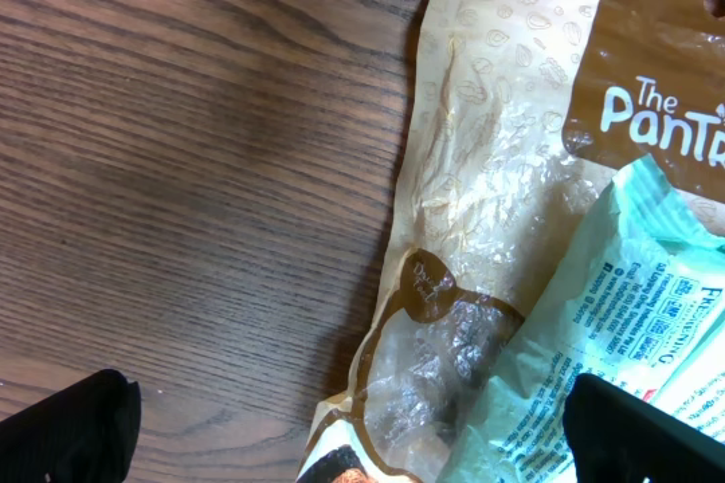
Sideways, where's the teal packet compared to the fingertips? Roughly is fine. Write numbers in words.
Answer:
right: seven centimetres
